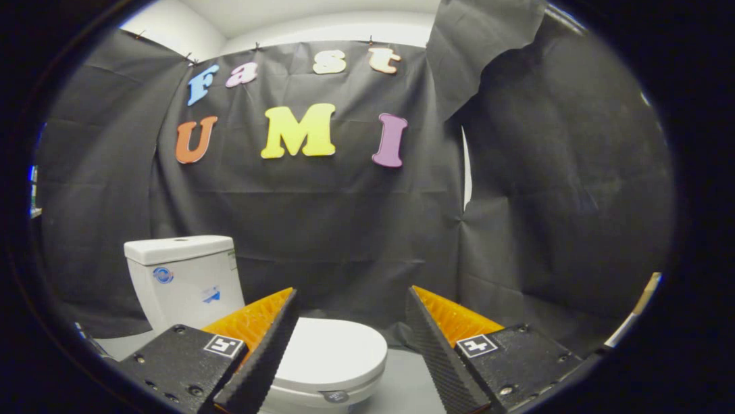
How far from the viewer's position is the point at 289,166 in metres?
1.07

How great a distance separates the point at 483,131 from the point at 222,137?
4.503ft

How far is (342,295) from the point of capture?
1.15 m

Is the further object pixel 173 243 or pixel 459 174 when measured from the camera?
pixel 459 174

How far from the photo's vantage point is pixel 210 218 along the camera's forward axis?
3.442 feet

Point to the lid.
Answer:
(331,353)

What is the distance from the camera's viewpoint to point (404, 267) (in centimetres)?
110.5

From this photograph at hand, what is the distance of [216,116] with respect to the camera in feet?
3.32

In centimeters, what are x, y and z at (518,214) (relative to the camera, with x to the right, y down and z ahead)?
(50.8, 2.7, 60.0)

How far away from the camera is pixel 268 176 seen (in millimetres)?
1066

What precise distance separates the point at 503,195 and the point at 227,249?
99.3cm

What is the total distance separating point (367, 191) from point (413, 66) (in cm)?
96.1

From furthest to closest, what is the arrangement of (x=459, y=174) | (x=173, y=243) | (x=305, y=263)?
(x=305, y=263) → (x=459, y=174) → (x=173, y=243)

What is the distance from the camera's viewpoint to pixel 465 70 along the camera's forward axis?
63.7cm

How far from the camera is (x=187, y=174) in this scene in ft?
3.31

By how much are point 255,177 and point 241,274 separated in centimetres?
66.6

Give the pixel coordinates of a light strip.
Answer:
(637, 308)

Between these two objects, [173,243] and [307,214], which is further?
[307,214]

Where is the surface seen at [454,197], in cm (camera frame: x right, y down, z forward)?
(40.3, -5.1, 94.5)
